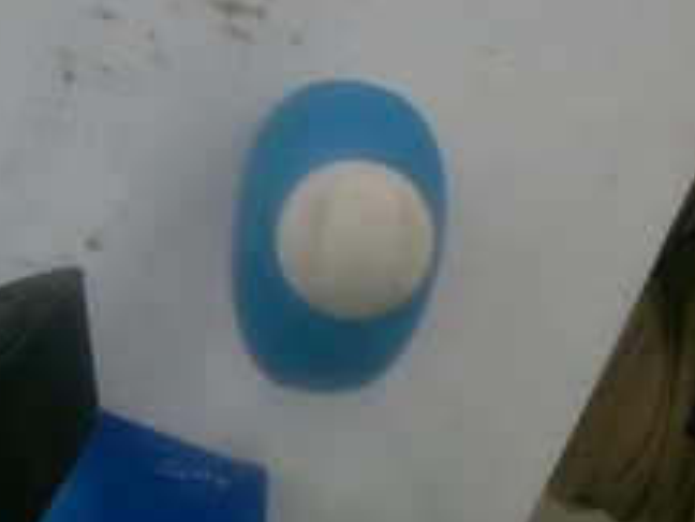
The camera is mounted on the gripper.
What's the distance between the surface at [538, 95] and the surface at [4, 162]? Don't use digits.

twenty-five centimetres

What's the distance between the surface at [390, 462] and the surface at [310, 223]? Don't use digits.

twenty-four centimetres

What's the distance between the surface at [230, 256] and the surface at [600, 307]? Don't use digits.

nineteen centimetres

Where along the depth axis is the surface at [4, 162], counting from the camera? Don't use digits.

thirty-one centimetres

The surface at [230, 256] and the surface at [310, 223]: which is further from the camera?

the surface at [230, 256]

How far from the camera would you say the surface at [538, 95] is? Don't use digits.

thirty-three centimetres

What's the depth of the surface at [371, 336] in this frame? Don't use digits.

sixteen centimetres

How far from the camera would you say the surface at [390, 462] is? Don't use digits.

thirty-six centimetres

